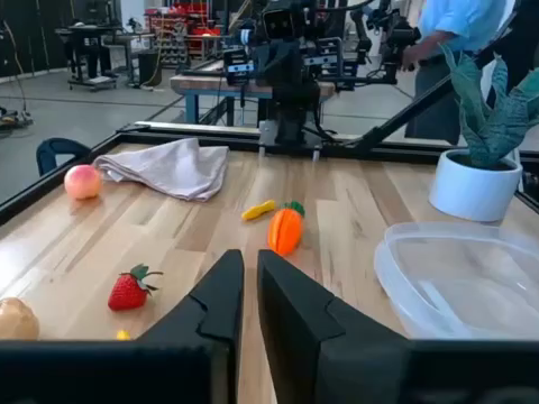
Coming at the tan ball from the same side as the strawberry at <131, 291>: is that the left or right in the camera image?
Right
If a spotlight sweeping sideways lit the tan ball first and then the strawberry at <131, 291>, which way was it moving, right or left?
Right
